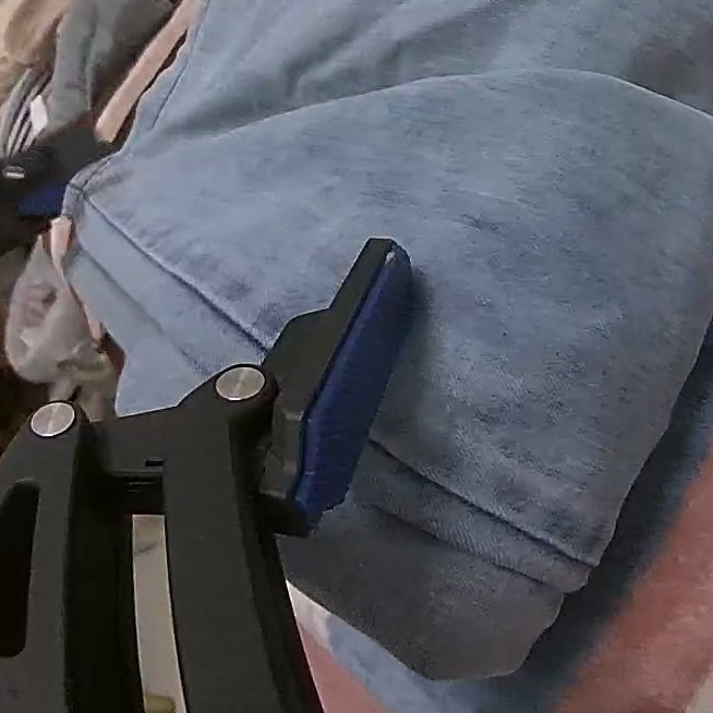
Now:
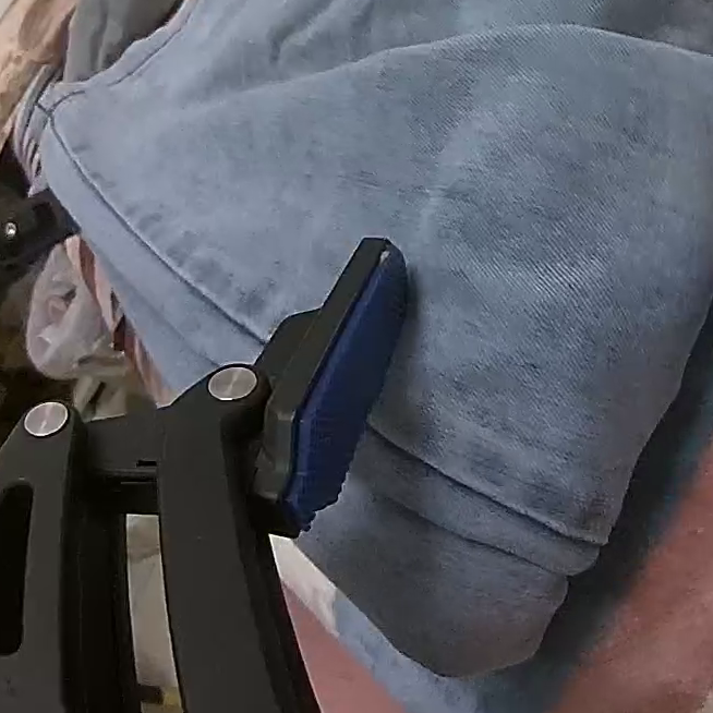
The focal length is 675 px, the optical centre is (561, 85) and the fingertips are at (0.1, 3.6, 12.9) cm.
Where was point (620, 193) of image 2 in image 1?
[637, 243]
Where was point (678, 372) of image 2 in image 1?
[668, 412]
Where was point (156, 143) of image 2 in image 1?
[164, 162]
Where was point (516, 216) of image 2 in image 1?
[546, 254]
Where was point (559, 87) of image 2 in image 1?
[591, 133]
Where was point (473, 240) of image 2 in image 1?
[500, 272]
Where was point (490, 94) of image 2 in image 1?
[523, 129]
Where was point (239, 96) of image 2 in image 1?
[252, 123]
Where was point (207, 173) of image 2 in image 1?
[216, 187]
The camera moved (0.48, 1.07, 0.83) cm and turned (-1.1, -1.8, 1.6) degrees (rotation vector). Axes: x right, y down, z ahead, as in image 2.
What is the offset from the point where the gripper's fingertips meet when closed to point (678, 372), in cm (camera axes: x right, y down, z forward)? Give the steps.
Same point in image 1: (668, 412)
Lens distortion: too large to triangulate
Depth: about 11.7 cm
Right of the camera: about 2.2 cm
Down from the camera: about 5.4 cm
Offset = (right, down, depth) - fingertips = (2.2, 5.4, 11.7) - (0.1, 3.6, 12.9) = (2.1, 1.8, -1.2) cm
Would the fingertips close on that exact spot? maybe
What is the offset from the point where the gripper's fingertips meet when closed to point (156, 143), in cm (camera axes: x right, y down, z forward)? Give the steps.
Same point in image 1: (164, 162)
Lens distortion: large, but it mostly cancels out here
Without the rotation = (164, 162) rotated by (1.1, 1.8, -1.6) degrees = (195, 158)
Shift in x = 195 - 156 = 39 px
Pixels from centre = 195 - 561 = -366 px
Depth = (focal length * move right - pixels from centre * move ahead) / shift = (675 * 0.48 - (-366) * 0.83) / 39 = (324 - (-303.78)) / 39 = 627.78 / 39 = 16.1 cm
Right of the camera: about -11.2 cm
Down from the camera: about 1.6 cm
Offset = (right, down, depth) - fingertips = (-11.2, 1.6, 16.1) - (0.1, 3.6, 12.9) = (-11.3, -2.0, 3.2) cm
Would the fingertips close on that exact spot? no
